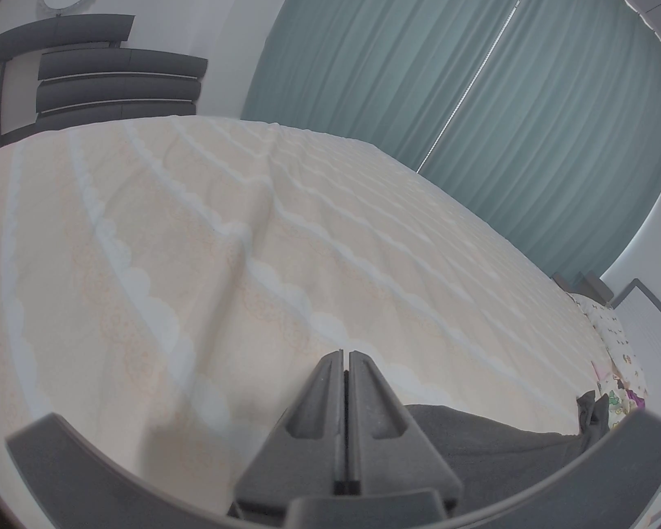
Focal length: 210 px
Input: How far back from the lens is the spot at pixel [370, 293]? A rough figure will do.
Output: 17 centimetres
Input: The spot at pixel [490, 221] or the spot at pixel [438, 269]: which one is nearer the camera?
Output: The spot at pixel [438, 269]
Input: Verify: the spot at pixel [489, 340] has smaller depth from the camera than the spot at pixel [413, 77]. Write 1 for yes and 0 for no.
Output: 1
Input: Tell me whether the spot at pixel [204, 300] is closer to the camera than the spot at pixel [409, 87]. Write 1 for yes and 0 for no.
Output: 1
